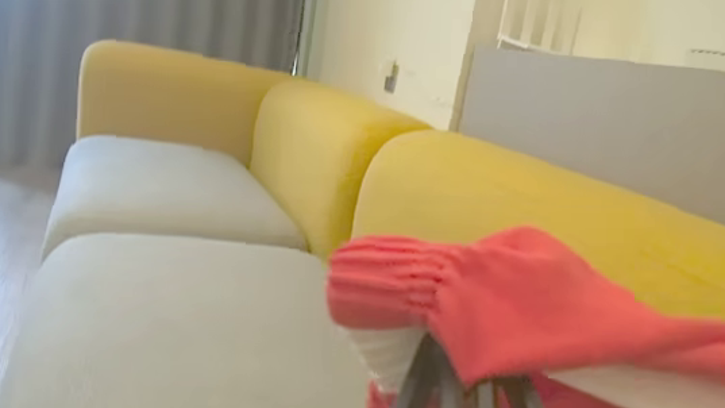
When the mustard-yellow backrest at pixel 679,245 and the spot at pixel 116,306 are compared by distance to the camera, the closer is the mustard-yellow backrest at pixel 679,245.
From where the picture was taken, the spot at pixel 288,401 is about 80.8 centimetres away.
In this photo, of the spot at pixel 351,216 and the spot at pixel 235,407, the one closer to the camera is the spot at pixel 235,407.
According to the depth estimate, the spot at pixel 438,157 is 128.1 centimetres from the camera.
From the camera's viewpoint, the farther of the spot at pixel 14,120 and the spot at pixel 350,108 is the spot at pixel 14,120.
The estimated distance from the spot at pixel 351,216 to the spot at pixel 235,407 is 87.6 centimetres.
